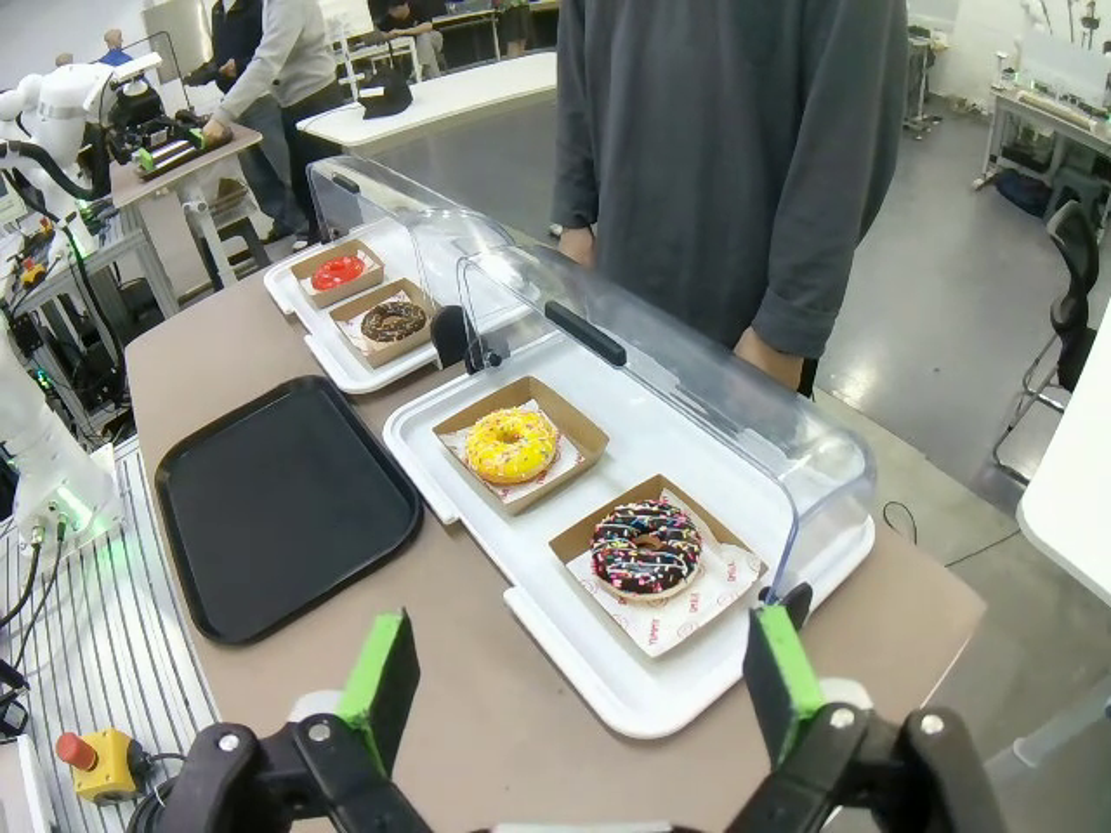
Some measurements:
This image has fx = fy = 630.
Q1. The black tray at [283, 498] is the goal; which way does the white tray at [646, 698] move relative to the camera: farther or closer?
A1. farther

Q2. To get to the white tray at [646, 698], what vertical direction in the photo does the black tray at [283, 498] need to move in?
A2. down

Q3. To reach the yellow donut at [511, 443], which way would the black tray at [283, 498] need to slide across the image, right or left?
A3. right

